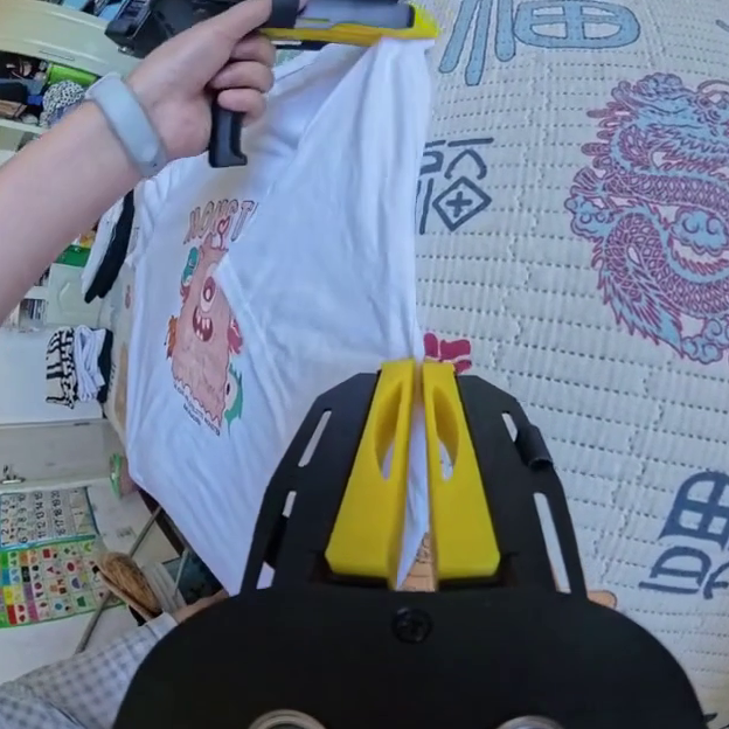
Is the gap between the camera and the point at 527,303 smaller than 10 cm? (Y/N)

N

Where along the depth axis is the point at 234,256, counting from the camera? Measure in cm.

around 30.6 cm

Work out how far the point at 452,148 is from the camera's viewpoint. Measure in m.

around 0.172 m

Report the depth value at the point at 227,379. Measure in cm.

around 31.1 cm

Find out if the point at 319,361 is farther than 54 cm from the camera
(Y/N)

N

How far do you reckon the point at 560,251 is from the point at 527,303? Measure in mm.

around 31 mm

